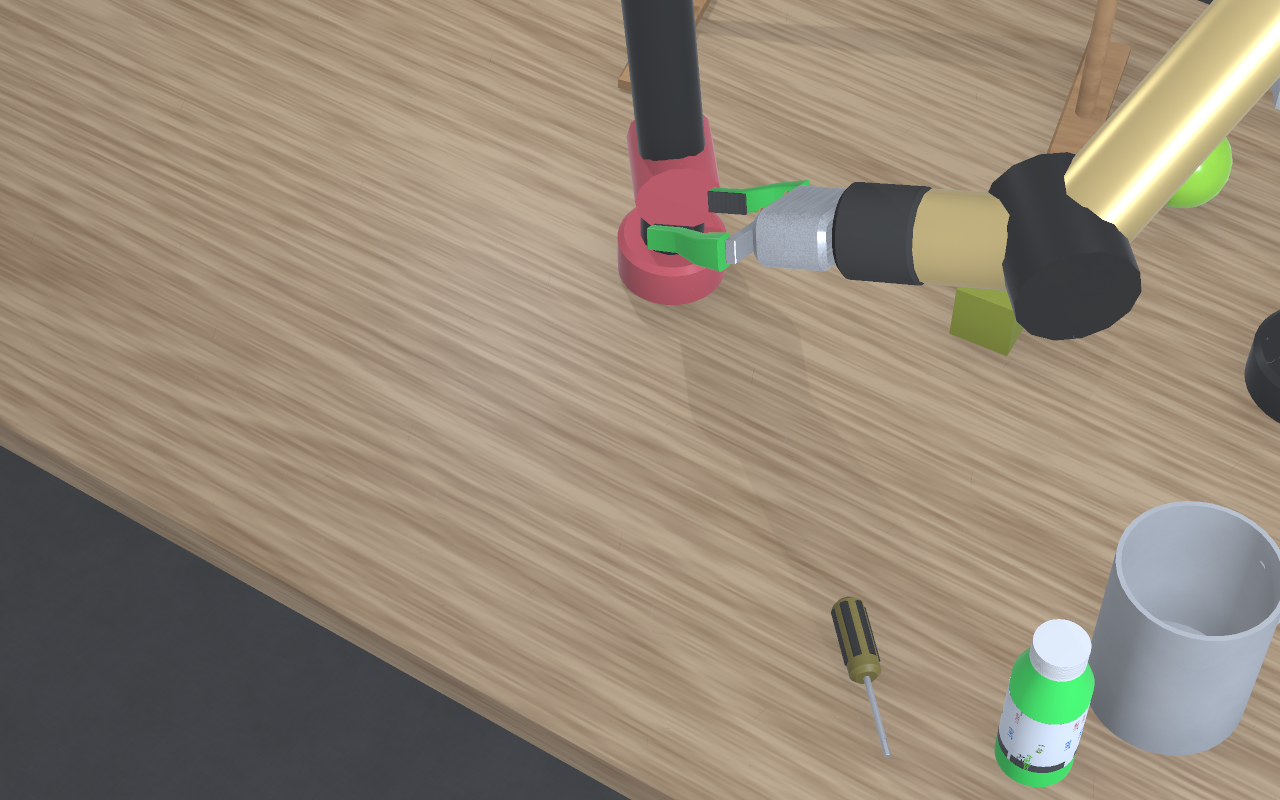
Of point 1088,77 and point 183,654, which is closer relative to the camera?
point 1088,77

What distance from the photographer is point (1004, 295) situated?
4.699ft

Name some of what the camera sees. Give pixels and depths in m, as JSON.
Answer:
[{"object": "screwdriver", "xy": [859, 652], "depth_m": 1.289}]

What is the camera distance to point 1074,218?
1.128 m

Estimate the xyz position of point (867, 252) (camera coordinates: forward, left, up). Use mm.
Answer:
(1181, -116, 76)

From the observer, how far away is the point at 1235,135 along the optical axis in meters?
1.587

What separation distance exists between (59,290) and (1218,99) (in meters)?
0.755

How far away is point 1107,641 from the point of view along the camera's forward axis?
124.3cm

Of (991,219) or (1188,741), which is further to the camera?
(1188,741)

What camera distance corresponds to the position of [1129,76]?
1625 millimetres

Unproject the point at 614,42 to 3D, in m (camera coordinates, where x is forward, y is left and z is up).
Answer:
(1.646, 0.018, 0.255)

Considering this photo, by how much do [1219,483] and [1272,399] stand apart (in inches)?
2.57

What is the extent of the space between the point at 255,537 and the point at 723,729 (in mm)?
303

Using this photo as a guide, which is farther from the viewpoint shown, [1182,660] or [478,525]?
[478,525]

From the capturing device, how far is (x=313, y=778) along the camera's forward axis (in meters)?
2.077

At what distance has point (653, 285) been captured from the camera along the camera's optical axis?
1.467 metres

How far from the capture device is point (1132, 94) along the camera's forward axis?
3.762 feet

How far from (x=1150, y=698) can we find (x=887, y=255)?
283 mm
